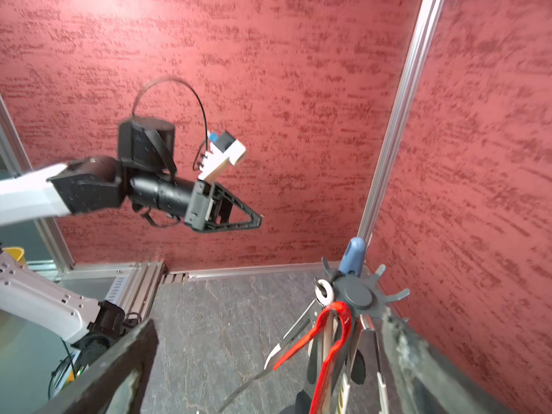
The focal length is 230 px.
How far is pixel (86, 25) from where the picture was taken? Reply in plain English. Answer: The distance between the lens and pixel (86, 25) is 48.1 centimetres.
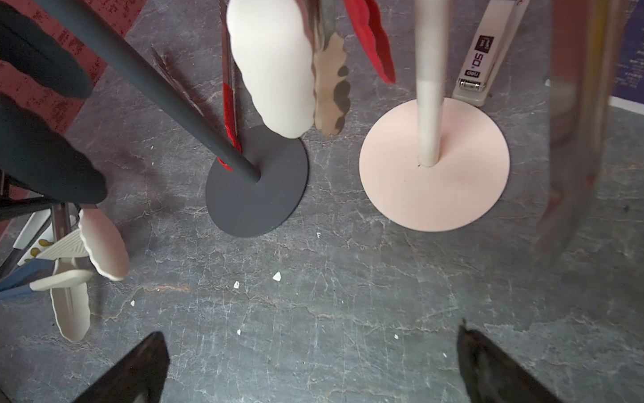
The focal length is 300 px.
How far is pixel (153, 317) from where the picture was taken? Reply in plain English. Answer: The distance between the lens and pixel (153, 317) is 34.8 centimetres.
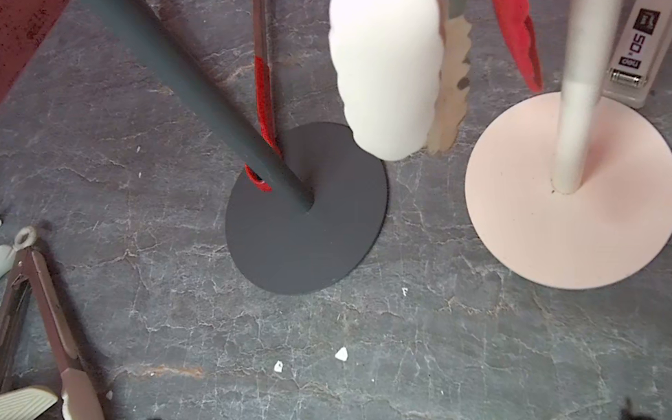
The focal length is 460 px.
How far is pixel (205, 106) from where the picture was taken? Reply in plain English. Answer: The distance between the lens and pixel (205, 106) is 26.7 centimetres.
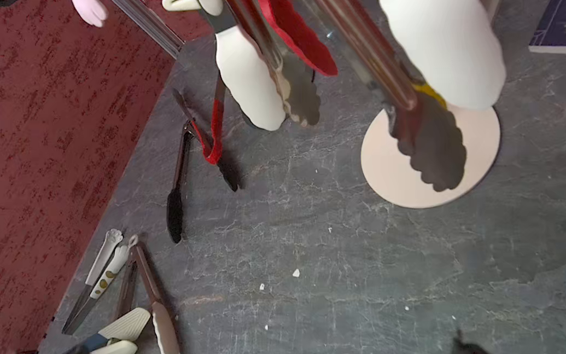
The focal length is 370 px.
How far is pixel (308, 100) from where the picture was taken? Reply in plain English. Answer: The distance between the lens and pixel (308, 100) is 31.3 centimetres.
